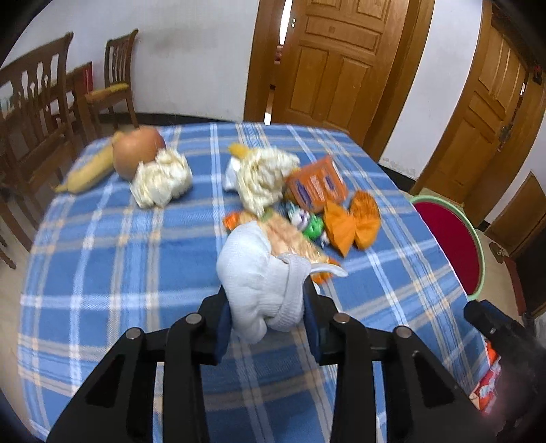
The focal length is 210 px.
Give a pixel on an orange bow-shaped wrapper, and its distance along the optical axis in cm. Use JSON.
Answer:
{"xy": [353, 226], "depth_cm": 19.9}

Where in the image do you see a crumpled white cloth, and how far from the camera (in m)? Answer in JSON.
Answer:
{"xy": [256, 272], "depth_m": 0.099}

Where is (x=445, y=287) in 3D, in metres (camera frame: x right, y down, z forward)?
(0.226, 0.080, 0.193)

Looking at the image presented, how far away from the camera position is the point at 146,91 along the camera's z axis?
121.8 centimetres

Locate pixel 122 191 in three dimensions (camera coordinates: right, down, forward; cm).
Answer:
(-18.7, -4.4, 21.4)

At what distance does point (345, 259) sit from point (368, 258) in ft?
0.097

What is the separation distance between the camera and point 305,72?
1.233 m

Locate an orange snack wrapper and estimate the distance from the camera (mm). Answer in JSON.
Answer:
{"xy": [293, 238], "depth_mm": 184}

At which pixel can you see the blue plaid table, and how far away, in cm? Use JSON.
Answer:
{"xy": [102, 256], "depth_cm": 15.6}

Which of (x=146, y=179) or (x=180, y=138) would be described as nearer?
(x=146, y=179)

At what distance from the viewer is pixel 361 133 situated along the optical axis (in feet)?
4.430

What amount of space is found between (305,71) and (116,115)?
171.1 cm

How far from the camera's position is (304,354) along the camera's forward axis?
0.453 ft

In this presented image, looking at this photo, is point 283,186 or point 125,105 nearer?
point 283,186

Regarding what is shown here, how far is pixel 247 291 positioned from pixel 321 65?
1620 mm

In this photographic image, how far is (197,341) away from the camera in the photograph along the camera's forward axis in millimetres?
67

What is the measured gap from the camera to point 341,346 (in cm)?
6.5

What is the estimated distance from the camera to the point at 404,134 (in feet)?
3.489

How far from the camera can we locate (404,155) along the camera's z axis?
1.173 metres

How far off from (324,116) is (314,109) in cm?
9.0

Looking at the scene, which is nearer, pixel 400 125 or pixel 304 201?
pixel 304 201

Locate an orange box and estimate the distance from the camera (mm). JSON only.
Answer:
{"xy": [315, 185], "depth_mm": 198}

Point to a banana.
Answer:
(89, 170)
